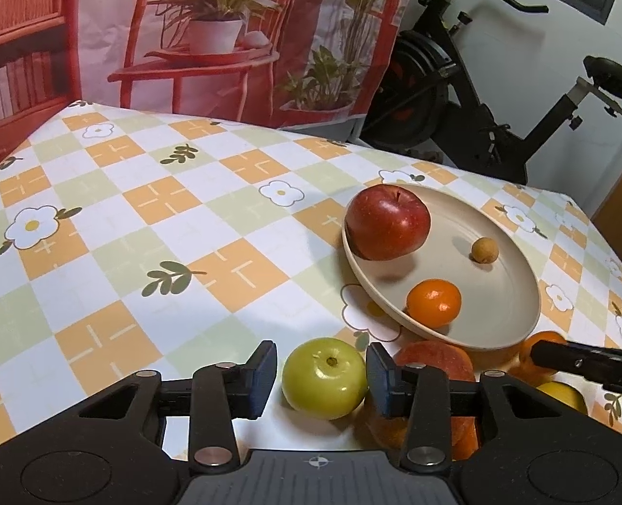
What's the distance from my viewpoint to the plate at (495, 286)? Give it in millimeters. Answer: 317 millimeters
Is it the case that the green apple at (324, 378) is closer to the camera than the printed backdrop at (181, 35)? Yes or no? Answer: yes
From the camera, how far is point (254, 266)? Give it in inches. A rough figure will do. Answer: 11 inches
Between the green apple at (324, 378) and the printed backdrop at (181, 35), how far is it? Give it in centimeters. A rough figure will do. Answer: 77 centimeters
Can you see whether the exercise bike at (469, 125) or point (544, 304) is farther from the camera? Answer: the exercise bike at (469, 125)
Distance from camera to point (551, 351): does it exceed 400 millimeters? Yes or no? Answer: no
